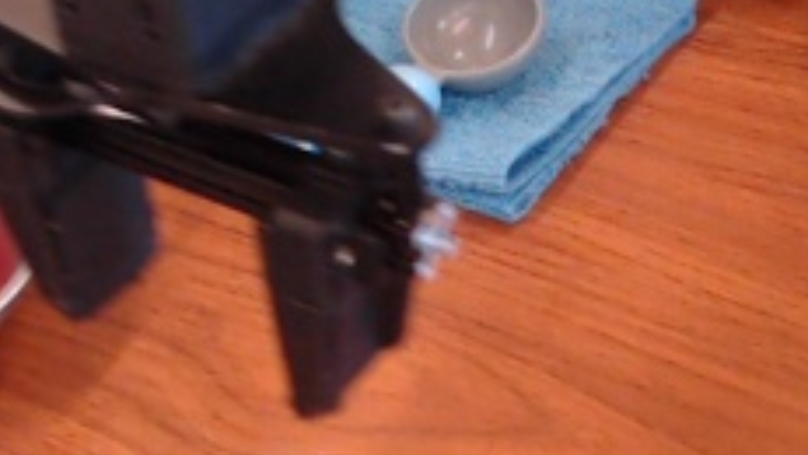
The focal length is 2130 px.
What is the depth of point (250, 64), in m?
0.344
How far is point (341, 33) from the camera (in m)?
0.349
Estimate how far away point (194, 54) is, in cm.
33.5
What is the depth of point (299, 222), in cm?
33.9
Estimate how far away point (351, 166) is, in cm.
34.2
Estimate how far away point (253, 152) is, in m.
0.357
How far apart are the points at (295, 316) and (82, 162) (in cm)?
6.0
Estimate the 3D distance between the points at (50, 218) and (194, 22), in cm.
6.6
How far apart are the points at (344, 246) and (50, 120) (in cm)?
6.7
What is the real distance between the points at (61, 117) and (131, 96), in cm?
3.5
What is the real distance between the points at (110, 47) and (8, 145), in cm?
3.9
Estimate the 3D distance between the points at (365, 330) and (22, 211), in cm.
6.6
